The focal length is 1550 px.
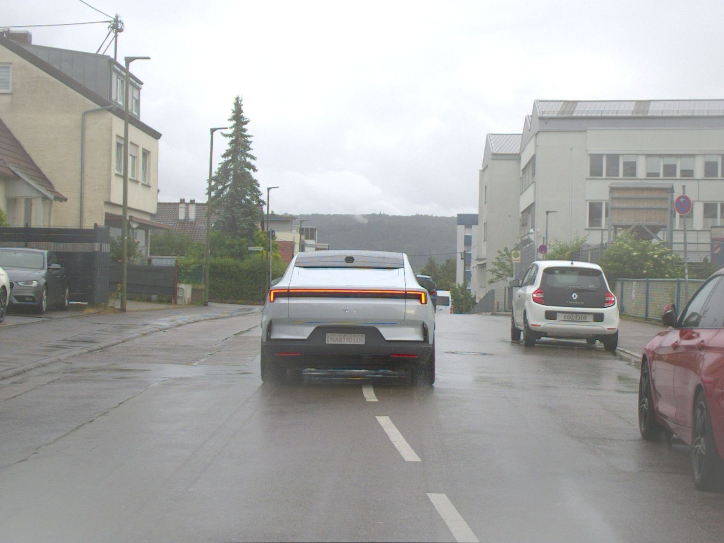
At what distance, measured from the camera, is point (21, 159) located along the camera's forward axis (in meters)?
49.4

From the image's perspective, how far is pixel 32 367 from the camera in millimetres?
19171

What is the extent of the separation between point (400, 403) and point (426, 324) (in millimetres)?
1536

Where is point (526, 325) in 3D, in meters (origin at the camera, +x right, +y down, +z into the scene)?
(3.14, 1.02, 29.64)

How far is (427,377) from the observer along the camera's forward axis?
16729 millimetres

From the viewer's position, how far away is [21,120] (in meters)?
54.5

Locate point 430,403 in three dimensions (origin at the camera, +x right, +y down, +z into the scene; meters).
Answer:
(0.69, 1.32, 15.53)

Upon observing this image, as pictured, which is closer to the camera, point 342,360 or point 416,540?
point 416,540

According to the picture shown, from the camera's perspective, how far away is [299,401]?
1605cm

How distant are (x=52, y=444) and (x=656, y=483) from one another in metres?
4.65

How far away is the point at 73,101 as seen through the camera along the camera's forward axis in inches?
2143

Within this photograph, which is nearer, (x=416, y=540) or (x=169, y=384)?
(x=416, y=540)

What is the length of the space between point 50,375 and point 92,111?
36.9m

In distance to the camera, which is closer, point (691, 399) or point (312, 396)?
point (691, 399)

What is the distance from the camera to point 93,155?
54.4 metres

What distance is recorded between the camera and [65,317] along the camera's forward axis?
101 feet

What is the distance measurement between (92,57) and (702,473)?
47636 mm

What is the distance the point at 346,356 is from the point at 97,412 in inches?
119

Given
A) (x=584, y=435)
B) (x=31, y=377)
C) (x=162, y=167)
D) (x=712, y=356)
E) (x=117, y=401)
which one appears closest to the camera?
(x=712, y=356)

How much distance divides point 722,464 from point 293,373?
26.1 feet

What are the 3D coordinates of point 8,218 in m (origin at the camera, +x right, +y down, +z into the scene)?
(-10.59, -1.56, 46.36)

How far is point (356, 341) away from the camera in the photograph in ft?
53.8

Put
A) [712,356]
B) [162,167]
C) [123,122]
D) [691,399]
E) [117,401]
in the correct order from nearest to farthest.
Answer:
[712,356], [691,399], [117,401], [123,122], [162,167]
